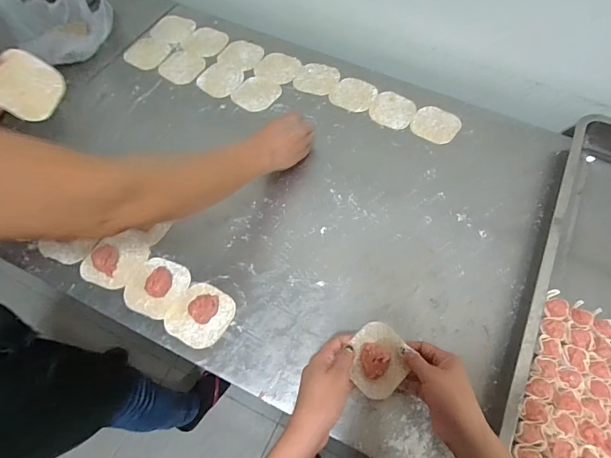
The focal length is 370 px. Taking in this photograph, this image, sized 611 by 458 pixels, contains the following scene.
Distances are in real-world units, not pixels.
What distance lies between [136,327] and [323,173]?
353mm

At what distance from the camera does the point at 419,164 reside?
61.8cm

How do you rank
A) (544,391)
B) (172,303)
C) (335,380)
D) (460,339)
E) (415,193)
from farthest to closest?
1. (415,193)
2. (172,303)
3. (460,339)
4. (544,391)
5. (335,380)

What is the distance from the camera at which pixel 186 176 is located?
429 mm

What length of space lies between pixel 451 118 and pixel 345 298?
39.1 cm

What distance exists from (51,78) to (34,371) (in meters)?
0.418

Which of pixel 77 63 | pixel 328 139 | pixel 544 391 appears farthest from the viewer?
pixel 77 63

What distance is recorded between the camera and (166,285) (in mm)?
536

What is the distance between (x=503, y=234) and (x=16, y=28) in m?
0.929

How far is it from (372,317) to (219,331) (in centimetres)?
20.7

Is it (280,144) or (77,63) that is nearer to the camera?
(280,144)

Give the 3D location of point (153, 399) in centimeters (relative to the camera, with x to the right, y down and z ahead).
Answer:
(-33.5, 37.8, 87.3)

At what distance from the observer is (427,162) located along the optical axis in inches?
24.35

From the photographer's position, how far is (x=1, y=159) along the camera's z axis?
0.993ft

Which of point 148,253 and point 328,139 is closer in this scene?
point 148,253

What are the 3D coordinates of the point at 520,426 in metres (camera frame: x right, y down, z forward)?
(0.246, 0.227, 0.405)

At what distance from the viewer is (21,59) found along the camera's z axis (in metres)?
0.520

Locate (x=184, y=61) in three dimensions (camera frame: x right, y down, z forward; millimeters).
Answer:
(-232, -325, 756)

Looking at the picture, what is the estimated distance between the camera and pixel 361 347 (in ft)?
1.485

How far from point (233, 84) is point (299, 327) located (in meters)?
0.479

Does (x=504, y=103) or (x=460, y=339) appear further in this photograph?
(x=504, y=103)

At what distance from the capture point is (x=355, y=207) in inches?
23.22

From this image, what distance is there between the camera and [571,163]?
1.793ft
